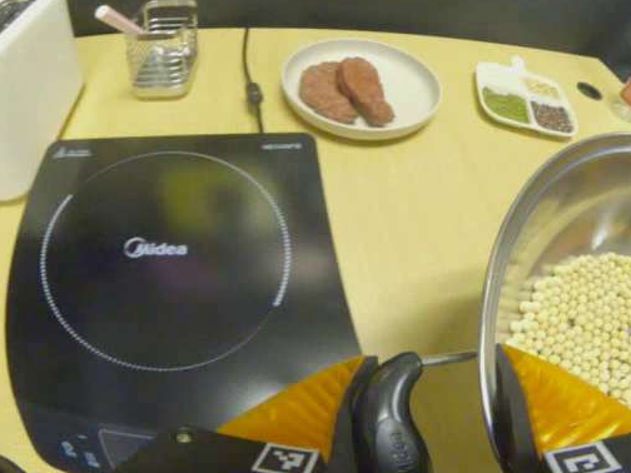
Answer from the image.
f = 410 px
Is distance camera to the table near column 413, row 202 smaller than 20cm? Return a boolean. false
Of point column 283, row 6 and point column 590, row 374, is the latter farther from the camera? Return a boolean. false
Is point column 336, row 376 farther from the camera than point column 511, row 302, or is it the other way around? point column 511, row 302
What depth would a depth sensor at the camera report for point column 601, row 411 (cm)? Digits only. 8.8
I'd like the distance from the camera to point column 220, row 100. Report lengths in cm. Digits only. 42.3
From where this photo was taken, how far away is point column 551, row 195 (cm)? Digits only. 18.0
